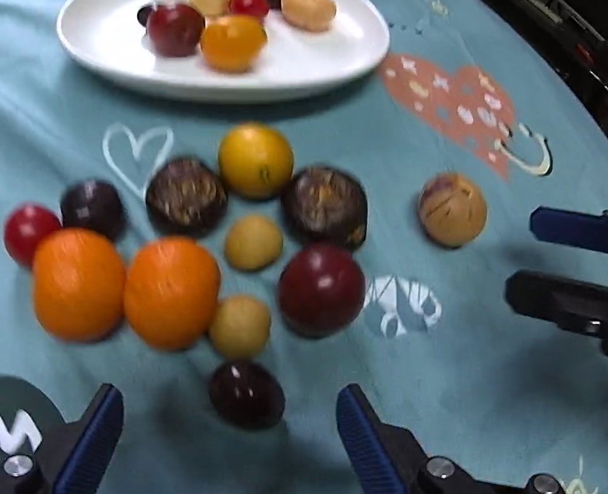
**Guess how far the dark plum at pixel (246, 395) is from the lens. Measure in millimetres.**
Looks like 132 mm.

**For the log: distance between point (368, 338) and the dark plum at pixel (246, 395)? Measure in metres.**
They're about 0.072 m apart.

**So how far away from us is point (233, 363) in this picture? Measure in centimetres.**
About 13.7 cm.

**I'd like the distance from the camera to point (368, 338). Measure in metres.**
Roughly 0.181 m from the viewpoint.

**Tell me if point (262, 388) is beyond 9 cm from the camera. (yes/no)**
yes

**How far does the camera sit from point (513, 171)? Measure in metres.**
Maybe 0.274 m.

